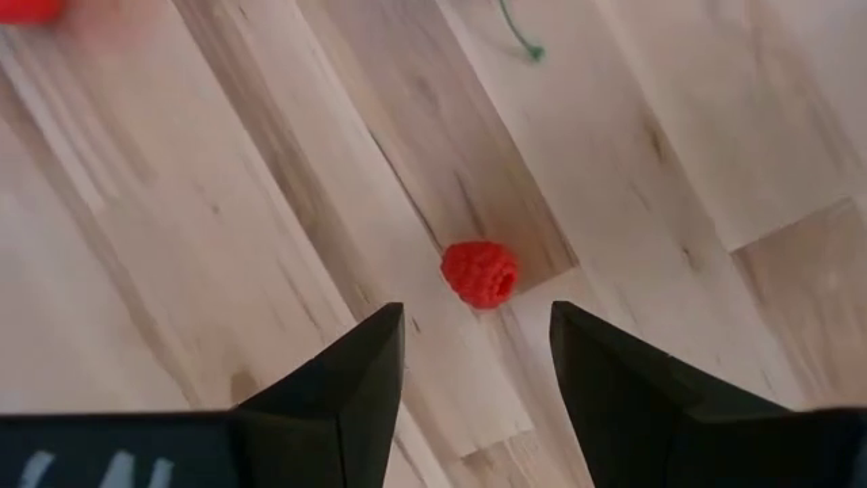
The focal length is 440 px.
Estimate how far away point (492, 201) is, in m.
0.160
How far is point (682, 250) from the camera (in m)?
0.149
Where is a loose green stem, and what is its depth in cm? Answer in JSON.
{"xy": [522, 39], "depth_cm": 14.9}
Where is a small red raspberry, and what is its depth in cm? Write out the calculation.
Position in the image: (480, 273)
Opposite edges: (443, 275), (518, 275)
Size in pixels = 518 - 443 = 75 px
Real size ~ 2.5 cm
Distance = focal length * real size / size in pixels = 440 * 2.5 / 75 = 14.7 cm
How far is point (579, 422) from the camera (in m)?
0.089
